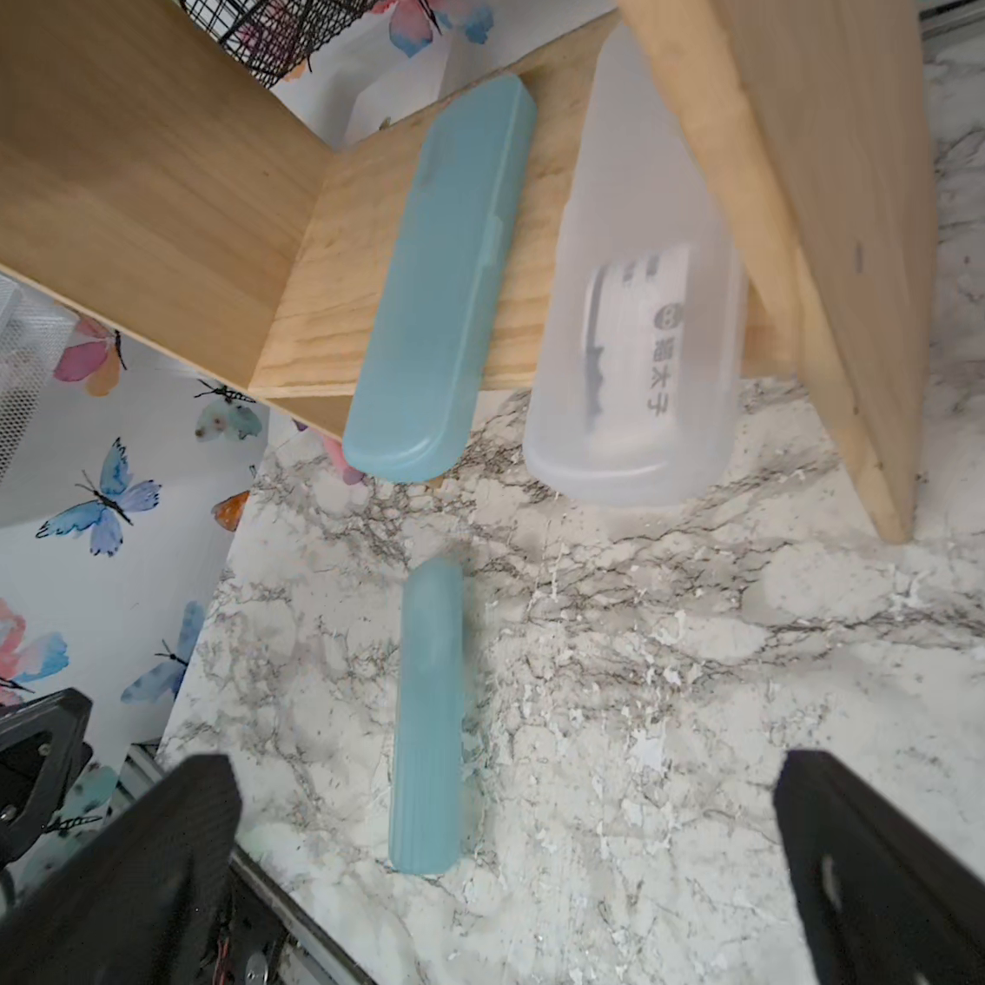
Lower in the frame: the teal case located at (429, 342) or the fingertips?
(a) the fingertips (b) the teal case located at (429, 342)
a
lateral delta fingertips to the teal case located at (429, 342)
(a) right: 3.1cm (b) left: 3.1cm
b
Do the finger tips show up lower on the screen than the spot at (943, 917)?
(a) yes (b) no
b
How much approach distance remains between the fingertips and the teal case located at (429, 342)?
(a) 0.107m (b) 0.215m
b
